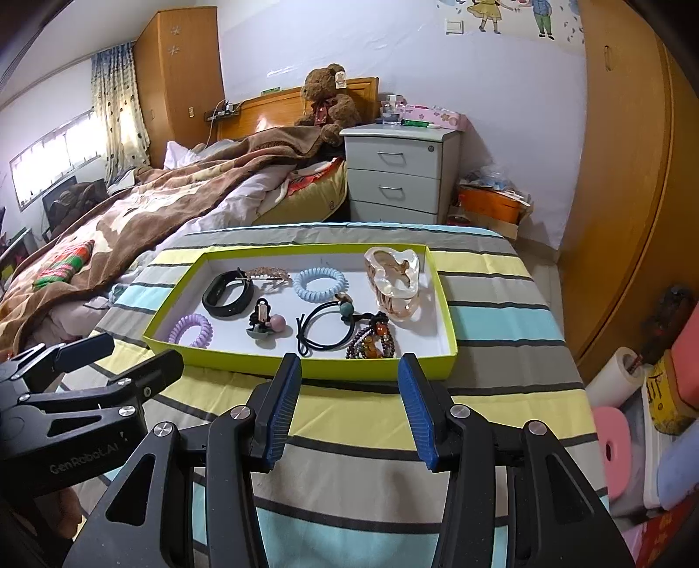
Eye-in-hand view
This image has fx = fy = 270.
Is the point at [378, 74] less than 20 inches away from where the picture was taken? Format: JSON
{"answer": false}
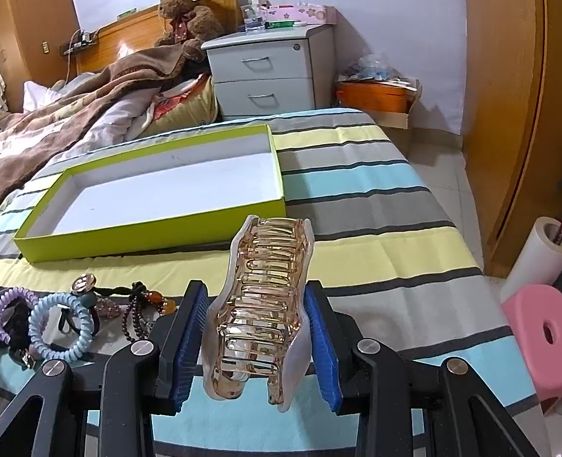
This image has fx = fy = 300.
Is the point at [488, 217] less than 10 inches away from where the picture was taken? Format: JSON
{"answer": false}
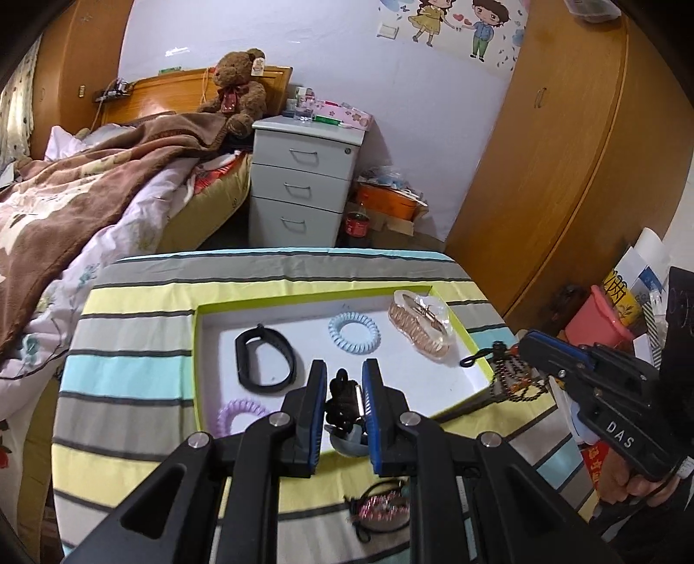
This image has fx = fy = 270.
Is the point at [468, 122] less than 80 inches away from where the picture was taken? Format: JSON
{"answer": true}
